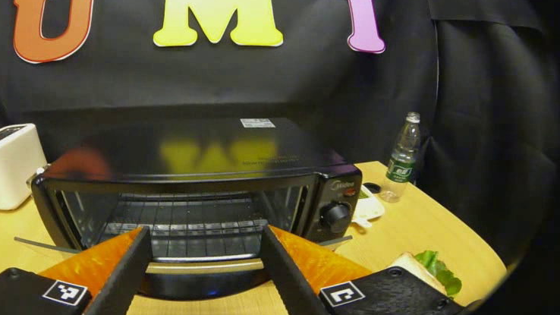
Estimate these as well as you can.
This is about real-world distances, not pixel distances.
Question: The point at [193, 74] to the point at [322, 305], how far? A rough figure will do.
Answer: 55 cm.

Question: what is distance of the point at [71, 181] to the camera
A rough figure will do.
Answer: 14 cm.

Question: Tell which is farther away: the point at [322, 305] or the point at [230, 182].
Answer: The point at [230, 182].

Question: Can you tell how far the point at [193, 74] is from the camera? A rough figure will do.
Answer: 50 cm.

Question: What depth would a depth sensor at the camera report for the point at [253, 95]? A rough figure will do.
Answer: 57 cm.

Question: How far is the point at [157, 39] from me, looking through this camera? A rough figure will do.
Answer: 44 cm.

